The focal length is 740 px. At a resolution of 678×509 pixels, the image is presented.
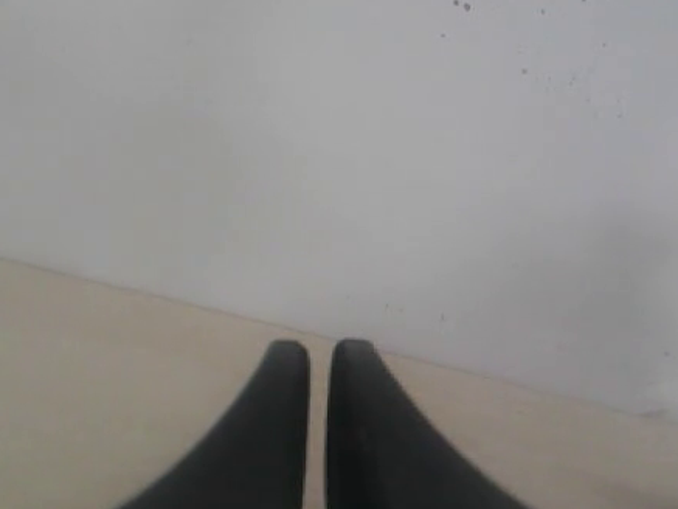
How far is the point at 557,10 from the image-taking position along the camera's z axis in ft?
2.00

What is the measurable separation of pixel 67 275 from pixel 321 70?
306 millimetres

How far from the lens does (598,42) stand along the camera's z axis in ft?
2.03

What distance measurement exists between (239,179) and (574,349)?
1.153ft

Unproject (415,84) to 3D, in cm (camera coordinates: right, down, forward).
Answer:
(6.5, -14.5, 63.2)

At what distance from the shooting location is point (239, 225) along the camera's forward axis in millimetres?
678

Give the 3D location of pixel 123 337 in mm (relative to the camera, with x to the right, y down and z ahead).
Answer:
(-179, 69, 622)

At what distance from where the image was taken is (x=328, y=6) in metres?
0.61

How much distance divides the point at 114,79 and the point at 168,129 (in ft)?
0.20

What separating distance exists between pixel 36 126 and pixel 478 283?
0.42 meters

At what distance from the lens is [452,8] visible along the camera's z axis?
0.61 m

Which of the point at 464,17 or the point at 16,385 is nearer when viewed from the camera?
the point at 16,385

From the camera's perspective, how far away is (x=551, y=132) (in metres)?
0.65

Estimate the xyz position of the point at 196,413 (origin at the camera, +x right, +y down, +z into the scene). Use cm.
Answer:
(-10.4, 11.5, 54.7)

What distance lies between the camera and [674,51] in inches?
24.42

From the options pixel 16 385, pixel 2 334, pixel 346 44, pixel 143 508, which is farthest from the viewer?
pixel 346 44

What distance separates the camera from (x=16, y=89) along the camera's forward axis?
0.64 m

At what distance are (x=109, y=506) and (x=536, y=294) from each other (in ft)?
1.38

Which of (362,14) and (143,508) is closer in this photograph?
(143,508)

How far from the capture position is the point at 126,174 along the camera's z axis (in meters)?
0.66

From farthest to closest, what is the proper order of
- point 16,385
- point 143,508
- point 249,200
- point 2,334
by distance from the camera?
point 249,200, point 2,334, point 16,385, point 143,508

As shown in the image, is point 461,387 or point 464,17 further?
point 461,387

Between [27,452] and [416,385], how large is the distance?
337 millimetres
